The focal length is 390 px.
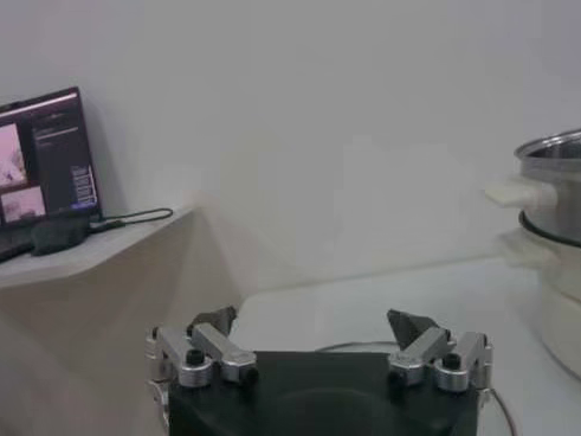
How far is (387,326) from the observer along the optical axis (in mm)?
560

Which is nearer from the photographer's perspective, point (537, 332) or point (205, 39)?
point (537, 332)

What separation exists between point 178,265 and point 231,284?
0.387 ft

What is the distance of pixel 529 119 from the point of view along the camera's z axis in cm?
67.3

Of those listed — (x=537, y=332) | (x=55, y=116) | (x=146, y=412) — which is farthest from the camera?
(x=146, y=412)

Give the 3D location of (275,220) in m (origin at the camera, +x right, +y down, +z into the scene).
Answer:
(-0.030, 0.006, 0.772)

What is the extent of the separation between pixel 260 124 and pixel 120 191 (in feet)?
1.058

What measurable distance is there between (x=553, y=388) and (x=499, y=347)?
78mm

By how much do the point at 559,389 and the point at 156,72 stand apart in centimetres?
77.5

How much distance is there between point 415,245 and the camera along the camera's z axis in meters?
0.746

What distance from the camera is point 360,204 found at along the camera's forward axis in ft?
2.441

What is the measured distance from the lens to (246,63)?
2.369 feet

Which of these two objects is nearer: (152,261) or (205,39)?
(205,39)

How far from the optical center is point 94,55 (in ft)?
2.489

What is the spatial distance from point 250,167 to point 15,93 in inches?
19.89

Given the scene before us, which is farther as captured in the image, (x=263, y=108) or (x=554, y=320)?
(x=263, y=108)

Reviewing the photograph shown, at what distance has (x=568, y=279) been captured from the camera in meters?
0.338

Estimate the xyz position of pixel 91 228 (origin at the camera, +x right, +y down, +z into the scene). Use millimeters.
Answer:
(-311, 16, 612)

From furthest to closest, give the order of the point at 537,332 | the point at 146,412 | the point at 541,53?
the point at 146,412
the point at 541,53
the point at 537,332

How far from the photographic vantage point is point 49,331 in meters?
0.869

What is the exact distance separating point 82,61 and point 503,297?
852mm

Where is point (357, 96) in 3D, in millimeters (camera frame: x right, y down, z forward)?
(122, -219, 706)

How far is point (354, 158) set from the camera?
0.728m
